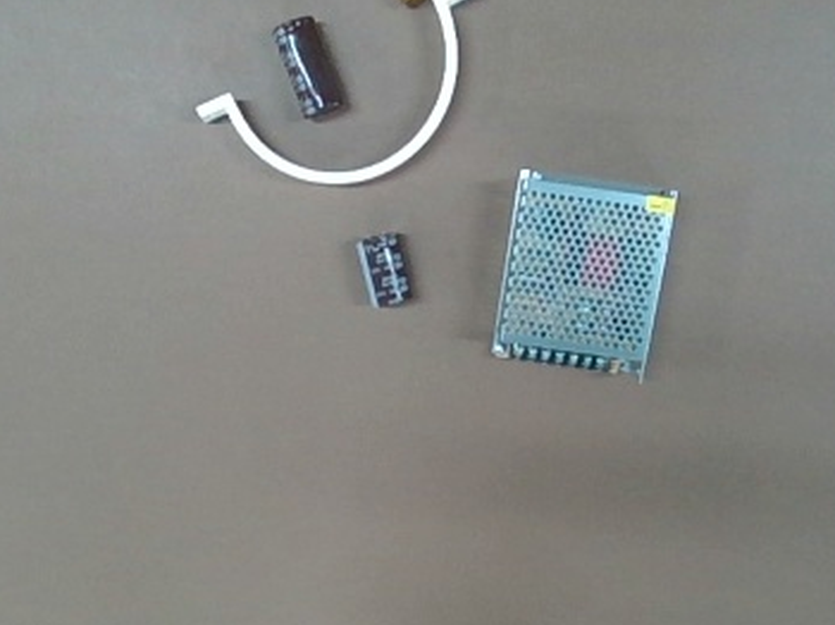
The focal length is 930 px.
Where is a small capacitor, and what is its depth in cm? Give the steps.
Pixel: (297, 36)
Endpoints: (292, 19), (328, 115)
Size in pixels = sqrt((328 - 292)^2 + (115 - 19)^2) = 103 px
True size ≈ 6.6 cm
Distance from the camera = focal length * true size / size in pixels = 930 * 6.6 / 103 = 59.6 cm
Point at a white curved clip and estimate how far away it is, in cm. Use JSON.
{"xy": [218, 108], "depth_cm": 61.8}
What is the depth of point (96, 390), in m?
0.68
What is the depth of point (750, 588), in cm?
67.8
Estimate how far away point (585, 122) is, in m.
0.63
